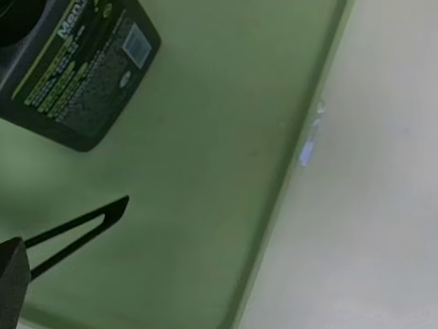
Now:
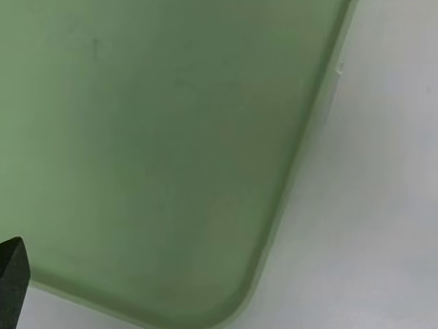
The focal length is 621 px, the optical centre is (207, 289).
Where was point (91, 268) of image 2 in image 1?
[74, 303]
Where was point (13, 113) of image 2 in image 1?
out of view
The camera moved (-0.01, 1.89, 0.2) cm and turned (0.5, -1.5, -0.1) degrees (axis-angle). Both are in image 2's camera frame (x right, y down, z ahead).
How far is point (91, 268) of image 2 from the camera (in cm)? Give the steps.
Same point in image 1: (74, 303)
Lens distortion: small
Corrected for the turn = (74, 303) rotated by (-0.5, 1.5, 0.1) degrees = (91, 308)
Disparity in y = 308 - 268 = 40 px
Pixels from centre = 308 - 289 = 19 px
Depth = (focal length · move down - pixels from centre · move ahead) / disparity = (621 · 1.89 - 19 · 0.2) / 40 = (1173.69 - 3.8) / 40 = 1169.89 / 40 = 29.2 cm
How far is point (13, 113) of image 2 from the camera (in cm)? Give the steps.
Same point in image 1: out of view, so can't triangulate
Depth by eye ≈ 29.6 cm
